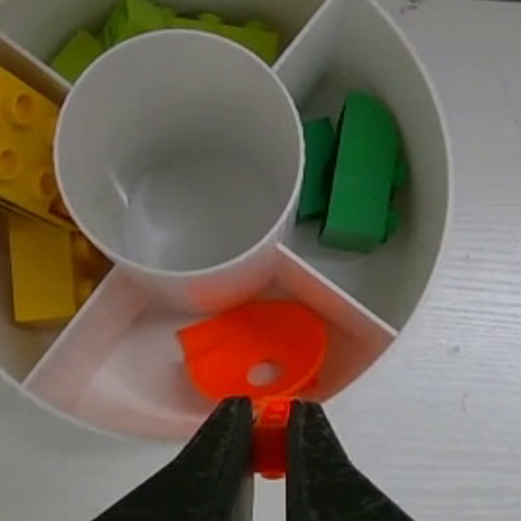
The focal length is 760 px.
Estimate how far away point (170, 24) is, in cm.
24.1
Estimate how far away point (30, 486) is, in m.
0.292
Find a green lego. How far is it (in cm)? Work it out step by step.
Position in the image: (368, 144)
Opposite edges: (335, 168), (393, 177)
Apparent span = √((393 − 335)² + (177 − 168)²) = 59 px
Actual span ≈ 1.9 cm
Depth = focal length × actual span ÷ apparent span = 760 × 1.9 ÷ 59 = 24.5 cm
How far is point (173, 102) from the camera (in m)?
0.221
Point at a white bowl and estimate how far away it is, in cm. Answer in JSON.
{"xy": [325, 39], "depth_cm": 22.8}
